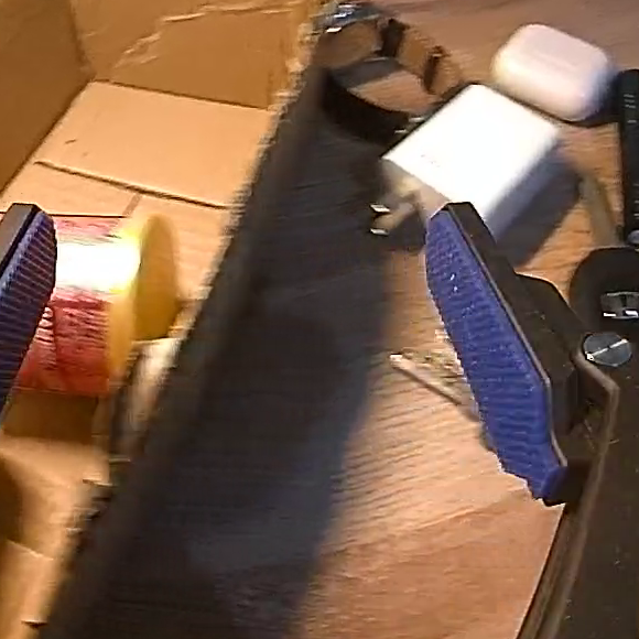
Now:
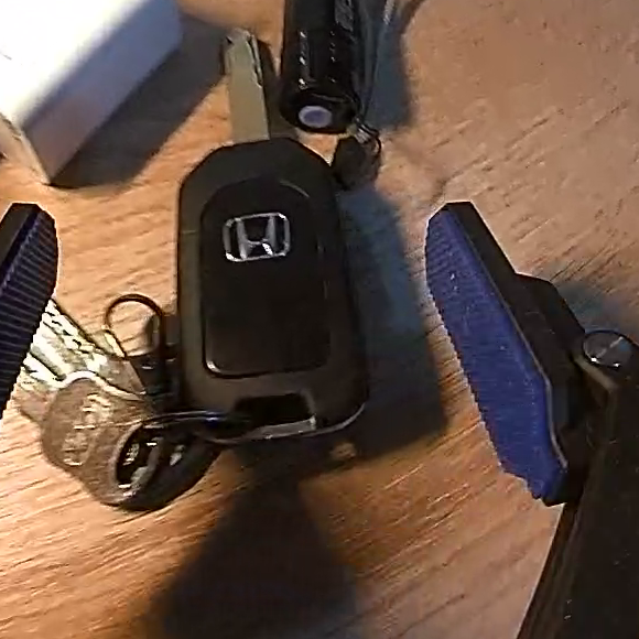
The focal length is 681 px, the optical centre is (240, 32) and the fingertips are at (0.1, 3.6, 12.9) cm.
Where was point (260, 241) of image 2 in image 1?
[628, 307]
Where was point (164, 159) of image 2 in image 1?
[544, 254]
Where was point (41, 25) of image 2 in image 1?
[484, 154]
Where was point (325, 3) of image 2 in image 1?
out of view
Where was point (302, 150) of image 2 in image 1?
out of view
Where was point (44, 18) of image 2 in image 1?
[486, 149]
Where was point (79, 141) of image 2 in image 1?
[496, 237]
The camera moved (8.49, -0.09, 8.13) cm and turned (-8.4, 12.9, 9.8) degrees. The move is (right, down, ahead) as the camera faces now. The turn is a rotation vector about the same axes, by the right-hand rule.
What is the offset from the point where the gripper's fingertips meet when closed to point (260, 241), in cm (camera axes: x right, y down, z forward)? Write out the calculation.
Match in image 1: (628, 307)
Lens distortion: too large to triangulate
Depth ~ 12.9 cm
Right of the camera = (x - centre x) * depth / focal length = (260 - 240) * 12.9 / 681 = 0.4 cm
Down from the camera = (y - centre y) * depth / focal length = (241 - 32) * 12.9 / 681 = 4.0 cm
Offset = (right, down, depth) - fingertips = (0.4, 4.0, 12.9) - (0.1, 3.6, 12.9) = (0.3, 0.4, 0.0) cm
If I closed now, would that point be between the fingertips? yes
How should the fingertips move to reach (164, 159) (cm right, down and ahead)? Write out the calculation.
Match in image 1: (544, 254)
Lens distortion: too large to triangulate
Depth ~ 16.5 cm
Right of the camera = (x - centre x) * depth / focal length = (164 - 240) * 16.5 / 681 = -1.8 cm
Down from the camera = (y - centre y) * depth / focal length = (159 - 32) * 16.5 / 681 = 3.1 cm
Offset = (right, down, depth) - fingertips = (-1.8, 3.1, 16.5) - (0.1, 3.6, 12.9) = (-1.9, -0.5, 3.6) cm
If I closed now, would that point be between the fingertips? no
